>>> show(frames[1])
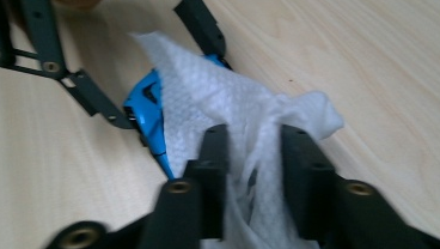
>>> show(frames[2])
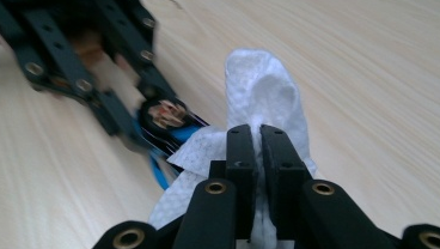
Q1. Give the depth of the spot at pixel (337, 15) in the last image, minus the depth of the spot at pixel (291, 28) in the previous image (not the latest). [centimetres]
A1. 11.1

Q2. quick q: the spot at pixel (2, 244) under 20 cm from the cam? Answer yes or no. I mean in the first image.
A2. yes

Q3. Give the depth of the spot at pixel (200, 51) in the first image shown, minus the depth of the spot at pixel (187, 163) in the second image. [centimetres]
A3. 9.0

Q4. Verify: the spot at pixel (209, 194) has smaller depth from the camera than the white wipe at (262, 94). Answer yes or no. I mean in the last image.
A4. yes

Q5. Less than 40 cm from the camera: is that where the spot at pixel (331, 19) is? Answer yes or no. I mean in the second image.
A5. yes

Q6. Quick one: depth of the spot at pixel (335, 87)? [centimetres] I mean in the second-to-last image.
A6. 16.8

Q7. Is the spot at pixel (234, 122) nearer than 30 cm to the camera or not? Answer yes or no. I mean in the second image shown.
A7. yes

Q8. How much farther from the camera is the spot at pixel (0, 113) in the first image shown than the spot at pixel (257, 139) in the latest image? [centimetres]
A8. 7.2

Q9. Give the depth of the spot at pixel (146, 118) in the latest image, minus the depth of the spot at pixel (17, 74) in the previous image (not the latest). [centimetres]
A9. -6.7

